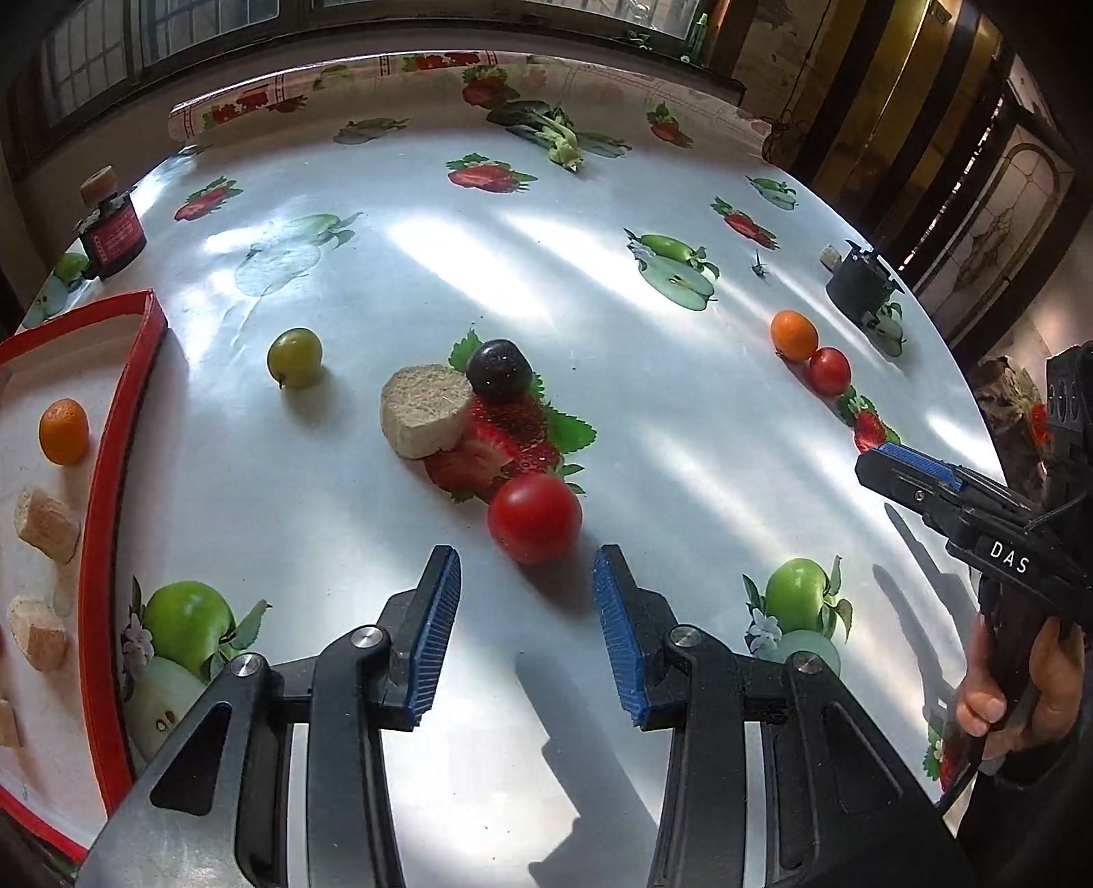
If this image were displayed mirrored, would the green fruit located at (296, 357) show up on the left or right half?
Right

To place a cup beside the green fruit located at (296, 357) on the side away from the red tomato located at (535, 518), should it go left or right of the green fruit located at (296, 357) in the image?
Left

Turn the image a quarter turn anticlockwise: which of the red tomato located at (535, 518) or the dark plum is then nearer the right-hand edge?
The red tomato

